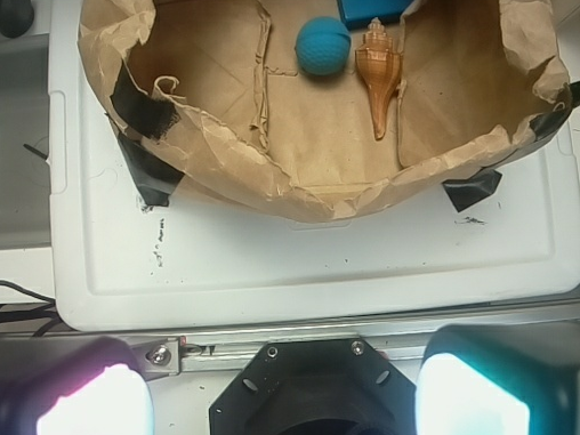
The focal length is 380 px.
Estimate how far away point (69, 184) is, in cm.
28.5
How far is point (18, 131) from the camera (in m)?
0.36
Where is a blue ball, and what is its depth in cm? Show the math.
Pixel: (324, 43)
Edges: (322, 17), (322, 77)
Apparent size = 77 - 17 = 60 px
Actual size: about 4.0 cm
Distance from the camera = focal length * actual size / apparent size = 380 * 4.0 / 60 = 25.3 cm
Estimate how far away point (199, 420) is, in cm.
28.4
